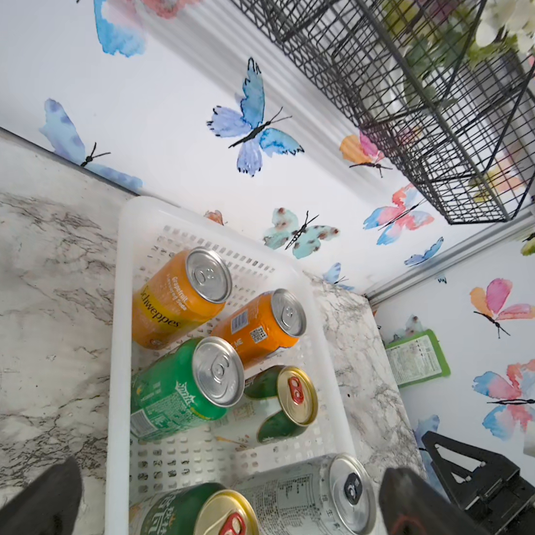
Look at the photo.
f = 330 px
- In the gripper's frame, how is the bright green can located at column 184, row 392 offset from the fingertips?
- left: 3.3 centimetres, then down: 8.0 centimetres, then forward: 12.2 centimetres
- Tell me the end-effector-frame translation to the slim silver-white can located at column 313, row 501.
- right: 6.2 centimetres, then down: 14.7 centimetres, then forward: 8.9 centimetres
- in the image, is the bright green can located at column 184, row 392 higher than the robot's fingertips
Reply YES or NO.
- YES
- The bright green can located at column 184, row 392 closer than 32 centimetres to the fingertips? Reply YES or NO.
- YES
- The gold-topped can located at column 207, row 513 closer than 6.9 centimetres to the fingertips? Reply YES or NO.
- NO
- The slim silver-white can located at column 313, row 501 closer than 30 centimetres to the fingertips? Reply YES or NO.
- YES
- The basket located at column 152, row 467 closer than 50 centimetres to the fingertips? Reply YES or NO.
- YES
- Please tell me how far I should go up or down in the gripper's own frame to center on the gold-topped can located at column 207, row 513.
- down: 11.1 centimetres
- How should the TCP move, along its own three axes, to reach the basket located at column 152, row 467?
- left: 7.2 centimetres, then down: 18.5 centimetres, then forward: 14.4 centimetres
